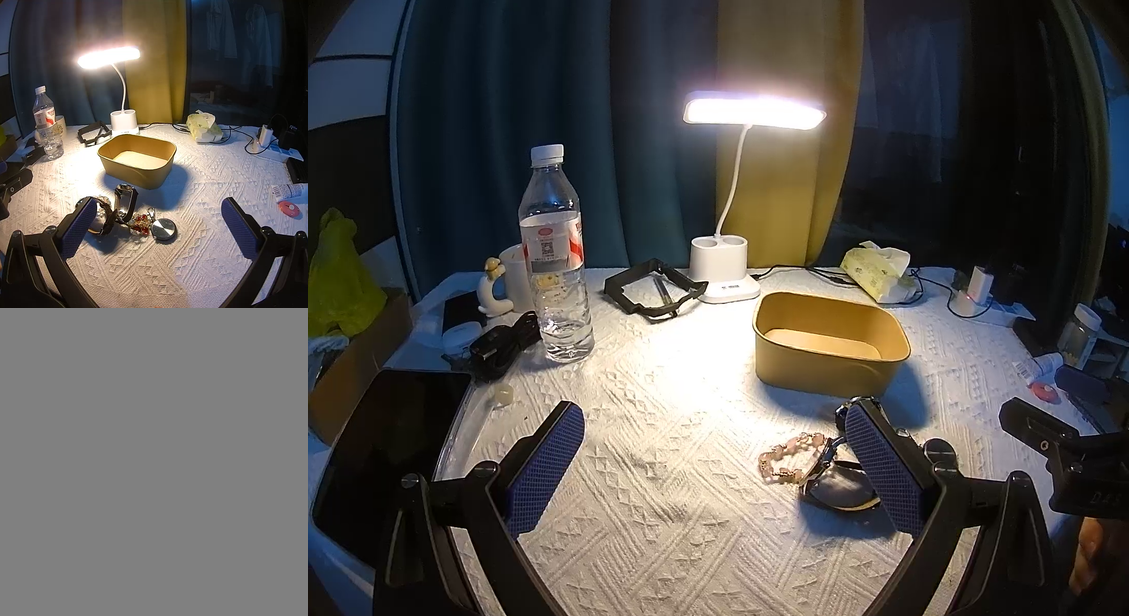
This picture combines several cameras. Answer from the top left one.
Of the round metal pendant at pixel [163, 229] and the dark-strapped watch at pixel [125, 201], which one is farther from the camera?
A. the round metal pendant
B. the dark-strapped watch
B.
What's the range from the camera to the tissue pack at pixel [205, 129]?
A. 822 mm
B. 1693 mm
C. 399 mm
C.
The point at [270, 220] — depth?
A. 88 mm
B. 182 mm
B.
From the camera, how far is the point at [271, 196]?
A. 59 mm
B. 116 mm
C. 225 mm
C.
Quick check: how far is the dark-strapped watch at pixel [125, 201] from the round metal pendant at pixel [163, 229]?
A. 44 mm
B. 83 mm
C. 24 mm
B.
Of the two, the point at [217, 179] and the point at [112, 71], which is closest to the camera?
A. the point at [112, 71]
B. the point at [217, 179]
B.
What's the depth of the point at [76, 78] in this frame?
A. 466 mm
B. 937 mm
A.
